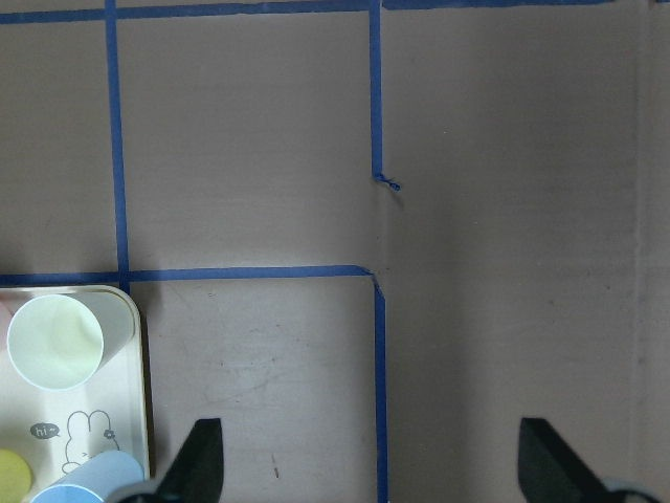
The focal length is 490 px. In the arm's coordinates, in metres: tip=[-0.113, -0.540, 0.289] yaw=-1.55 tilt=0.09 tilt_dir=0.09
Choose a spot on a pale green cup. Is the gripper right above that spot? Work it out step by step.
Pale green cup: at (59, 342)
Spot straight below the gripper: (356, 308)
Gap right in the image ≈ -0.268 m
Gap up in the image ≈ -0.021 m
Image right, in the arm's axes = (cos(yaw), sin(yaw)) = (cos(-1.55), sin(-1.55)) = (0.021, -1.000)
Image up, in the arm's axes = (-sin(yaw), cos(yaw)) = (1.000, 0.021)
Move = gap right × image right + gap up × image up = -0.268 × (0.021, -1.000) + (-0.021) × (1.000, 0.021) = (-0.027, 0.268) m
Goal = tip + move = (-0.113, -0.540) + (-0.027, 0.268) = (-0.140, -0.272) m
Distance to move = √((-0.027)² + 0.268²) = 0.269 m
Lined up (within 0.02 m)? 0.269 ≥ 0.02, so no
